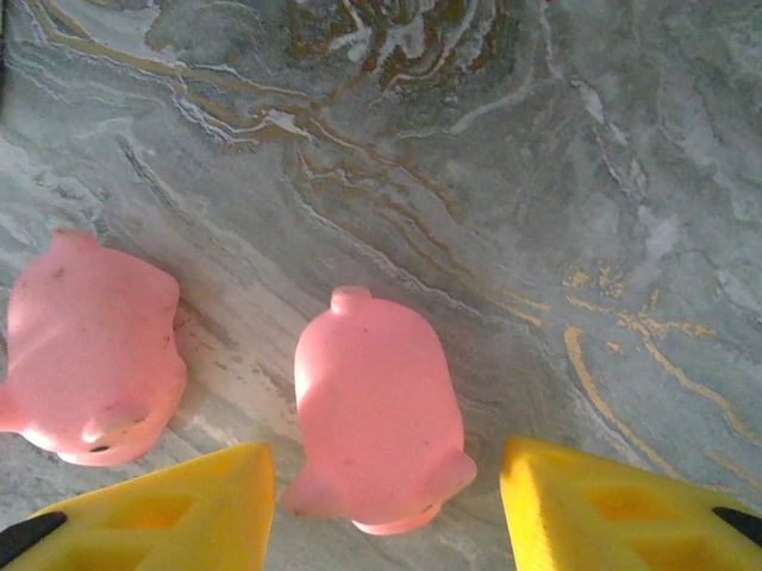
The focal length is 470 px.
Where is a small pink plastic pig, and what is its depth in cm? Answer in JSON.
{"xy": [91, 391], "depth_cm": 8.4}
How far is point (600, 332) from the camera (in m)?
0.100
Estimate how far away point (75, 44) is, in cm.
10.6
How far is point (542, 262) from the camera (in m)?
0.100
